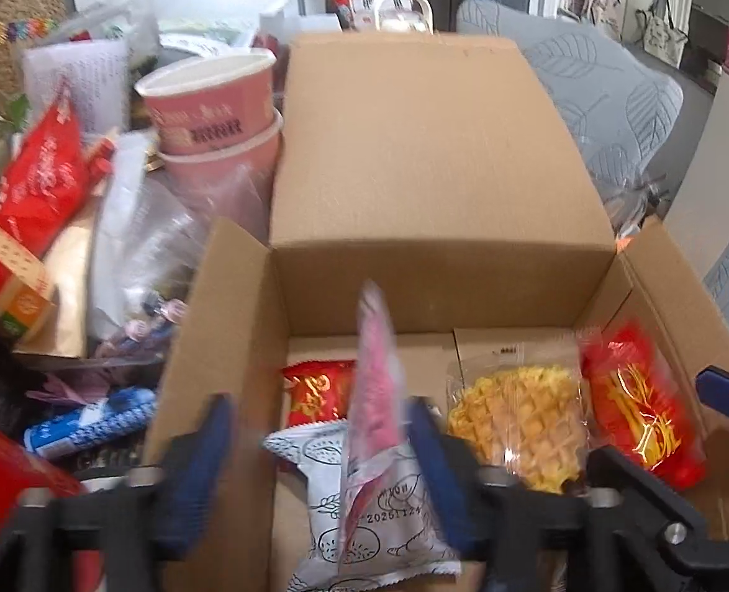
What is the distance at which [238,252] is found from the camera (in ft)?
0.588

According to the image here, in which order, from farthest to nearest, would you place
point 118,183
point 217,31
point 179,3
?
point 179,3
point 217,31
point 118,183

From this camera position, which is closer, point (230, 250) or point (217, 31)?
point (230, 250)

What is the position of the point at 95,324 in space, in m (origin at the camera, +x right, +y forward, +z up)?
(-0.174, 0.203, -0.018)

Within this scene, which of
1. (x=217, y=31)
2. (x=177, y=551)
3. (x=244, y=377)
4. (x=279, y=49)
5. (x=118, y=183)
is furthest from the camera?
(x=217, y=31)

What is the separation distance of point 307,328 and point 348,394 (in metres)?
0.062

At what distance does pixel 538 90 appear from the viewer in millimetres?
280

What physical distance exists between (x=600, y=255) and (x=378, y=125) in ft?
0.581

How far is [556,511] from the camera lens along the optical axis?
69 mm

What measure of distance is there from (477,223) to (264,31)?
0.824 ft

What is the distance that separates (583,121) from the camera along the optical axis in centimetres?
42.2

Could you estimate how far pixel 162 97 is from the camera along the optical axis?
6.51 inches

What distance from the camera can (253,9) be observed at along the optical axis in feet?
1.875

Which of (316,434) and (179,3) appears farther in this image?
(179,3)

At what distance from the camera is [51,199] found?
21.1cm

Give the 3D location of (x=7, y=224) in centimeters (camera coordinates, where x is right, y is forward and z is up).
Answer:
(-29.5, 20.9, 6.3)

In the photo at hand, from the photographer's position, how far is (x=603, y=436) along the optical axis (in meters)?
0.175

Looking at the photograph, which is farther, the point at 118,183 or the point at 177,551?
the point at 118,183

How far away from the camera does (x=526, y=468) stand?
0.528 ft

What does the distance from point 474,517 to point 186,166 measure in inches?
8.39

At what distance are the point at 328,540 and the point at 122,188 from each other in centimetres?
22.6

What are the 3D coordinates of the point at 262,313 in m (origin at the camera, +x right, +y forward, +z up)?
(-0.051, 0.185, -0.009)

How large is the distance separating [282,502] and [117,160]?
24.6 centimetres
